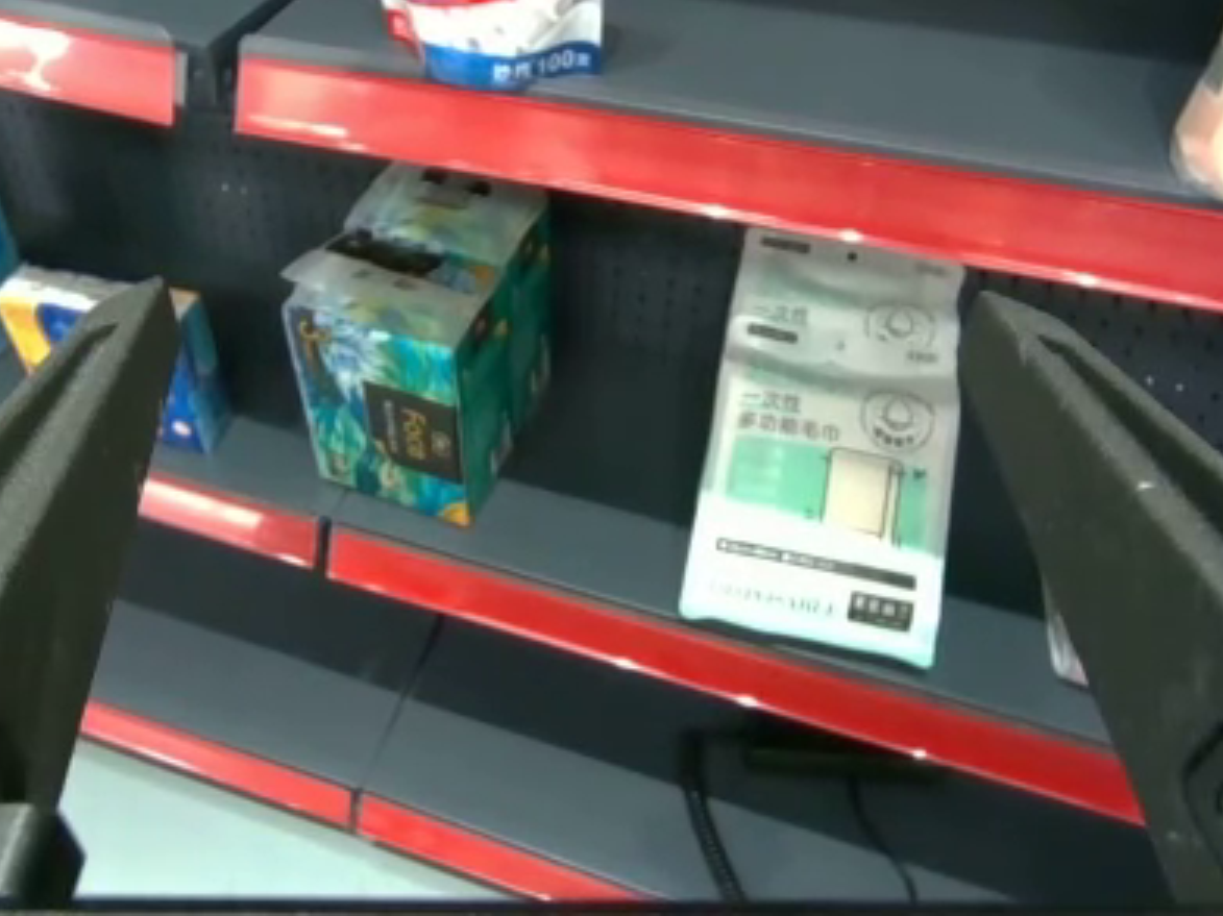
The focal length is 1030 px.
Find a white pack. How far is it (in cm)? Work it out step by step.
Location: (817, 545)
Endpoints: (714, 425), (951, 467)
Span in the image = √((951 − 714)² + (467 − 425)²) = 241 px
True span ≈ 16.4 cm
Distance = focal length × true span / span in the image = 1030 × 16.4 / 241 = 70.1 cm
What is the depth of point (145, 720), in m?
0.98
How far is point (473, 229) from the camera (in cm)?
72.6
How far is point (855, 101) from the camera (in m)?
0.48
